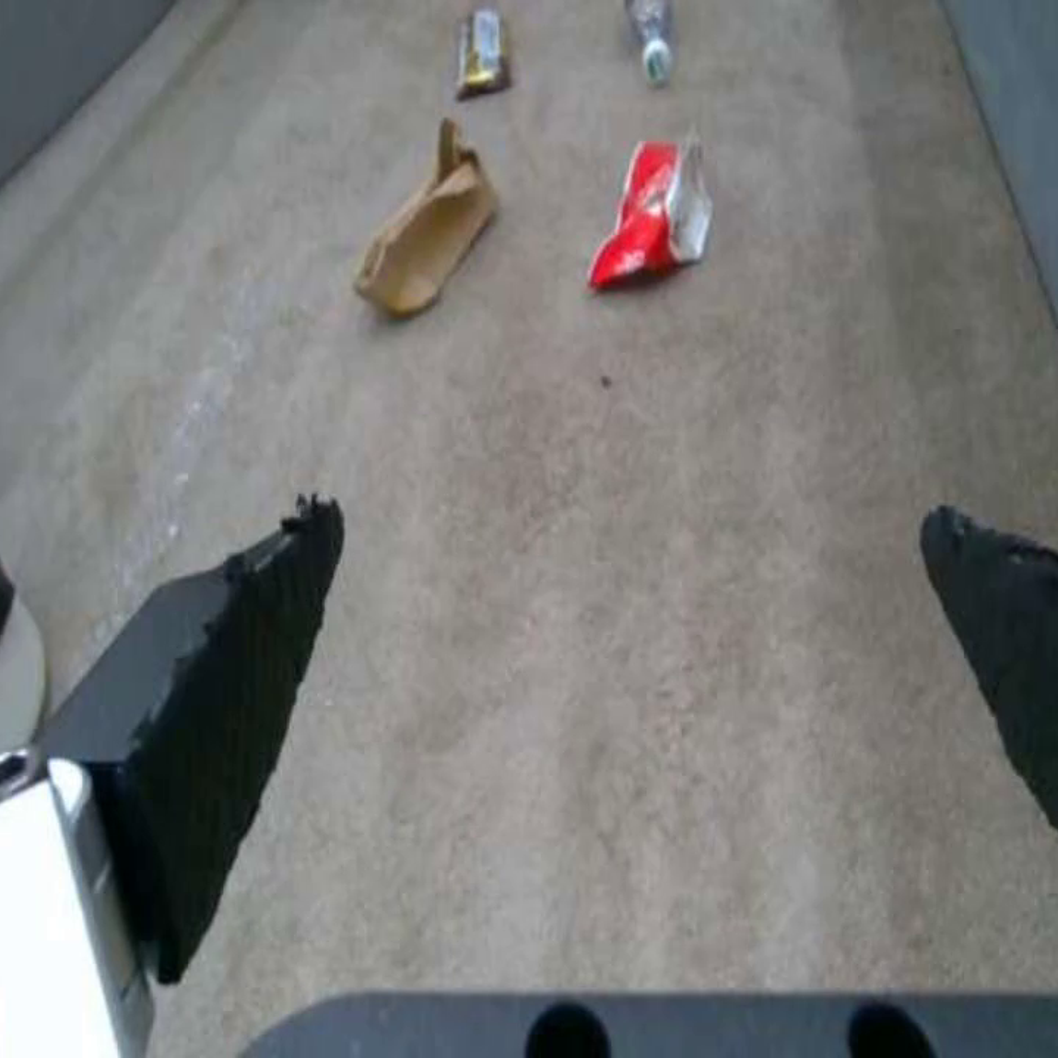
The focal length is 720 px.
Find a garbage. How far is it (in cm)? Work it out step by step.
Pixel: (666, 207)
Opposite edges: (621, 201), (707, 234)
Size in the image = sqrt((707 - 621)^2 + (234 - 201)^2) = 92 px
Real size ≈ 8.5 cm
Distance = focal length * real size / size in the image = 720 * 8.5 / 92 = 66.5 cm
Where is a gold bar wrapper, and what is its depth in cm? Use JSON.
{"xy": [485, 63], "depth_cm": 92.5}
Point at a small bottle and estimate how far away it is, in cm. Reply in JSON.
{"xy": [651, 49], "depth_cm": 83.0}
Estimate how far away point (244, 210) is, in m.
0.849
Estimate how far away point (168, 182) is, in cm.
91.5
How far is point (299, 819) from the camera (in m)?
0.434
